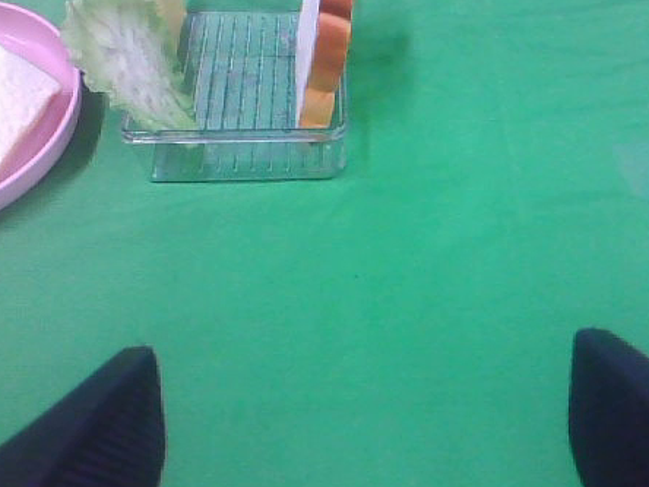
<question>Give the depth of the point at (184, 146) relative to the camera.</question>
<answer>0.441 m</answer>
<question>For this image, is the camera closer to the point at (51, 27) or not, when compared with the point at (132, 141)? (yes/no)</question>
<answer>No</answer>
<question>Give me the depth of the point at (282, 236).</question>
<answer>0.428 m</answer>
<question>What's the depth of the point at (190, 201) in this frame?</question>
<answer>0.445 m</answer>
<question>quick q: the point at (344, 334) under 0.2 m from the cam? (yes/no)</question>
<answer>No</answer>
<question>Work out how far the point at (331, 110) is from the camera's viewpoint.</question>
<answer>0.443 m</answer>
